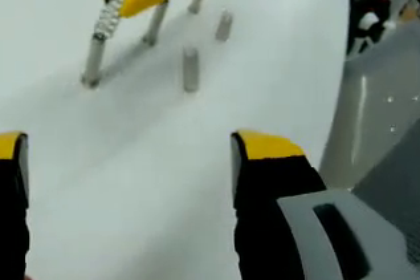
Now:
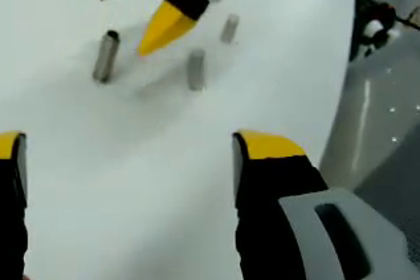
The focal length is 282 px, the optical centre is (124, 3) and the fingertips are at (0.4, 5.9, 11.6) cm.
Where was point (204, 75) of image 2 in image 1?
[199, 76]
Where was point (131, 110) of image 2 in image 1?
[125, 114]
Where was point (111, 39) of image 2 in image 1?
[98, 41]
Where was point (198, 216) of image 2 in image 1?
[196, 217]
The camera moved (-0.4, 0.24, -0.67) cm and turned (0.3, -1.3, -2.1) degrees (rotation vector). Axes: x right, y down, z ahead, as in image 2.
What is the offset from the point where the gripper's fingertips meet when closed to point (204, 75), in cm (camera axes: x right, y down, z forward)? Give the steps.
Match in image 1: (199, 76)
Lens distortion: small
With the camera's turn undone = (199, 76) rotated by (-0.3, 1.3, 2.1) degrees = (203, 81)
Shift in y = 81 - 75 = 6 px, too small to triangulate
Depth by eye ≈ 29.1 cm
Right of the camera ≈ 8.7 cm
Down from the camera ≈ 7.8 cm
From the fingertips = (right, down, depth) - fingertips = (8.7, 7.8, 29.1) - (0.4, 5.9, 11.6) = (8.3, 1.9, 17.5) cm
Between the fingers? no
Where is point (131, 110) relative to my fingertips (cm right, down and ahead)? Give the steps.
Match in image 1: (125, 114)
Lens distortion: small
With the camera's turn undone = (125, 114) rotated by (-0.3, 1.3, 2.1) degrees = (127, 116)
Shift in y = 116 - 110 = 6 px, too small to triangulate
Depth by eye ≈ 23.9 cm
Right of the camera ≈ 0.6 cm
Down from the camera ≈ 9.6 cm
From the fingertips = (right, down, depth) - fingertips = (0.6, 9.6, 23.9) - (0.4, 5.9, 11.6) = (0.2, 3.7, 12.3) cm
Between the fingers? no
